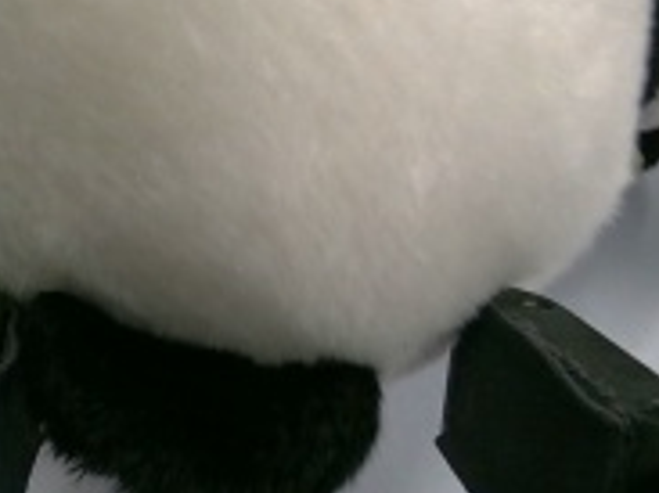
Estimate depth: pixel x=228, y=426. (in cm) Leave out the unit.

9.4

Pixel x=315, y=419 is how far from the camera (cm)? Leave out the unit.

8.6

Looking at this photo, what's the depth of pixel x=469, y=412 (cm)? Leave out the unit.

9.6

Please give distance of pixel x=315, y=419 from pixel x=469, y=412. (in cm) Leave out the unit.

2.0

